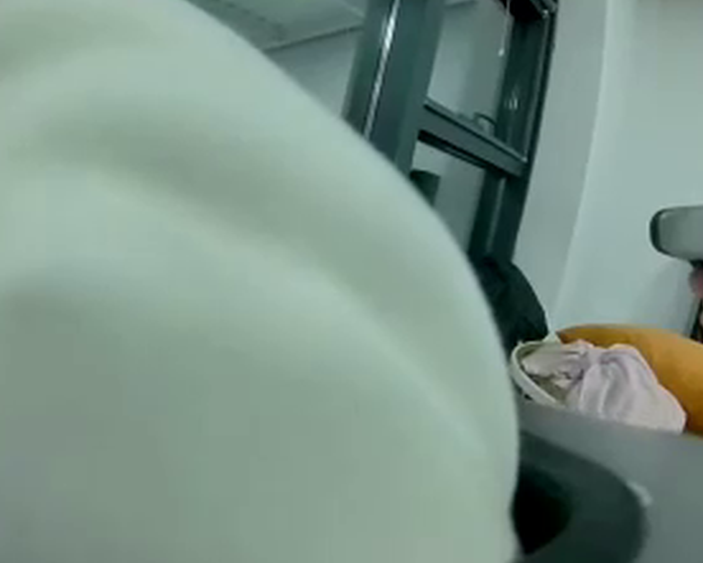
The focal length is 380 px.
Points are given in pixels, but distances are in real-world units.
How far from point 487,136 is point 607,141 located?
32.09 inches

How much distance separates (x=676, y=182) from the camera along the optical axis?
189.0 cm

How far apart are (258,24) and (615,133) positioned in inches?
184.57

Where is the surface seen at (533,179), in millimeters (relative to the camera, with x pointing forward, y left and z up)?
(1589, -827, 442)

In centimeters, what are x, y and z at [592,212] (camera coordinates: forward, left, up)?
(161.8, -114.3, 29.3)

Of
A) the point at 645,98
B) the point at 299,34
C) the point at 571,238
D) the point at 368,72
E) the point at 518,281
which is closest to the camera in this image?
the point at 368,72

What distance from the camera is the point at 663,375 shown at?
2.387ft

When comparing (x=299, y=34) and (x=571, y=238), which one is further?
(x=299, y=34)

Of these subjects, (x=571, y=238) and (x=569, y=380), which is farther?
(x=571, y=238)

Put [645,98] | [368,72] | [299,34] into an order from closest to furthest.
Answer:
1. [368,72]
2. [645,98]
3. [299,34]

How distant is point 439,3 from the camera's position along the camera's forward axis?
2.946ft

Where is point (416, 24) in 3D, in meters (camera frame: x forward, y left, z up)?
(0.905, -0.180, 0.709)

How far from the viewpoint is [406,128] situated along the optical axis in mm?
969

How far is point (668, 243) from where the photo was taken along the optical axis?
0.161m

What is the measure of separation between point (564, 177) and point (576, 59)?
1.819 ft

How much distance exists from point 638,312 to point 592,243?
0.853m

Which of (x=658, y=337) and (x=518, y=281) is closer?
(x=658, y=337)

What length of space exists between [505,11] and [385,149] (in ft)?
3.903

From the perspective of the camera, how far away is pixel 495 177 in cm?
170.1

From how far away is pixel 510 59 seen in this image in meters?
1.556

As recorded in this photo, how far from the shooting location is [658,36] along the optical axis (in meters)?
1.779

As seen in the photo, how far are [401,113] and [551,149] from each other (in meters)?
0.959

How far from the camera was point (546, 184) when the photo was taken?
1.553 m
